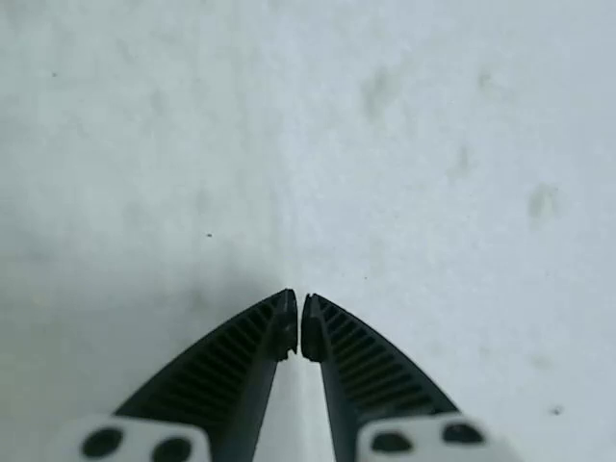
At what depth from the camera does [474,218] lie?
0.161 meters

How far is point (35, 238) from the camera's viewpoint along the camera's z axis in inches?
4.74

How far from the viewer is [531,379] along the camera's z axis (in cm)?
16.2

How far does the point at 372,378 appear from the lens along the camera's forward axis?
94mm

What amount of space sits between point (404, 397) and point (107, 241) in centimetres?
9.2

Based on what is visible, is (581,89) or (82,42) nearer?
(82,42)

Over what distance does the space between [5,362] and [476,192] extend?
158 millimetres

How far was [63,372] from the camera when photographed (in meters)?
0.120

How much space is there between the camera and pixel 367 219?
149 mm

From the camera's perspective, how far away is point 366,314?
0.480 feet

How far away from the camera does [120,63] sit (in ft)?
0.425

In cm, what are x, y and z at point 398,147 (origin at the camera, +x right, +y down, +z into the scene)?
(2.8, -3.0, 15.4)

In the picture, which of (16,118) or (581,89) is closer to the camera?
(16,118)

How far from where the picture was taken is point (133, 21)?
131mm

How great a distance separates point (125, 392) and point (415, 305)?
0.312 ft

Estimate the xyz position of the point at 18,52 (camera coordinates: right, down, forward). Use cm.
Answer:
(-8.4, -5.0, 12.2)

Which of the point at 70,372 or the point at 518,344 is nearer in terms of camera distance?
the point at 70,372

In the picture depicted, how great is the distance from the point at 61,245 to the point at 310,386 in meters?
0.085

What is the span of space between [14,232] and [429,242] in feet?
0.419

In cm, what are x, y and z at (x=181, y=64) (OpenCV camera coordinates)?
(-4.2, -5.2, 13.4)

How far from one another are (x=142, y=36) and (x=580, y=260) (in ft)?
0.580
